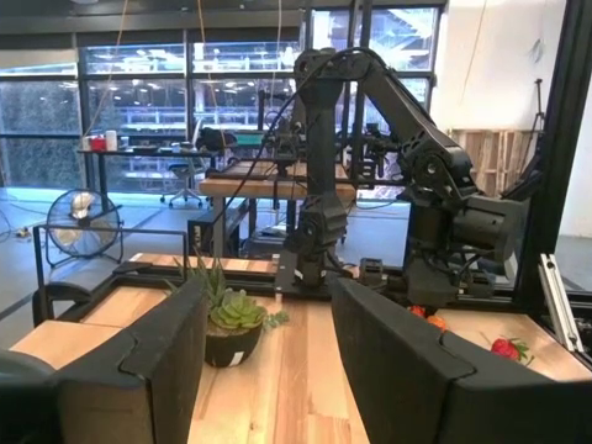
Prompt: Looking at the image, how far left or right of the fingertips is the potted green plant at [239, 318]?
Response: 1.2cm to the left

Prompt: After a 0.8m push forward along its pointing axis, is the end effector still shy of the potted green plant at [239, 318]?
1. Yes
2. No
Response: 2. No

